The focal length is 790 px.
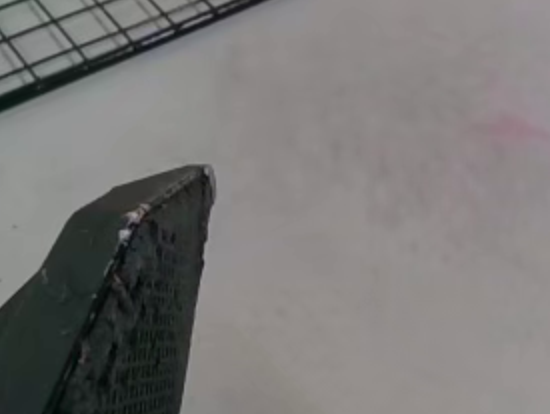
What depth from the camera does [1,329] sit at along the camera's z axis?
2.71 inches

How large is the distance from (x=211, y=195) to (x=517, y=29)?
0.158 m

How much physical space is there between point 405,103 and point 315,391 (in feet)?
0.281

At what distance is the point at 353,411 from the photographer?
16.3cm

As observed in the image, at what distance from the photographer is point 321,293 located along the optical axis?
179 mm

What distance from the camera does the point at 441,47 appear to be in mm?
226

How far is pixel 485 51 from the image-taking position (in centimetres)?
22.7

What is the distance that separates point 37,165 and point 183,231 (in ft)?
0.353

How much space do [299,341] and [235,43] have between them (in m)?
0.090

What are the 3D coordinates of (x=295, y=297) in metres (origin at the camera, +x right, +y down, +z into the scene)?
(0.005, 0.020, 0.178)

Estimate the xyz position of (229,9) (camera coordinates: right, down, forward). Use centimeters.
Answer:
(-1.3, -5.7, 22.4)

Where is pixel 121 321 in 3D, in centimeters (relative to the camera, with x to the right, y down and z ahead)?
(-1.4, 1.0, 7.4)

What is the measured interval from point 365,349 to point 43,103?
10.0cm

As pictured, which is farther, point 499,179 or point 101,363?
point 499,179

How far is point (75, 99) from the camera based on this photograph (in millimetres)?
204

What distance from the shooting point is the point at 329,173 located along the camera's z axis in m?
0.198

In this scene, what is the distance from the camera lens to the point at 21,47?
0.211 m

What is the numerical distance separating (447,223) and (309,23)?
74mm

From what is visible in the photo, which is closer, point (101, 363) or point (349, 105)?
point (101, 363)

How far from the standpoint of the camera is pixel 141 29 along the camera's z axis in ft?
0.716

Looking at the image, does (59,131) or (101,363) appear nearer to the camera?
(101,363)
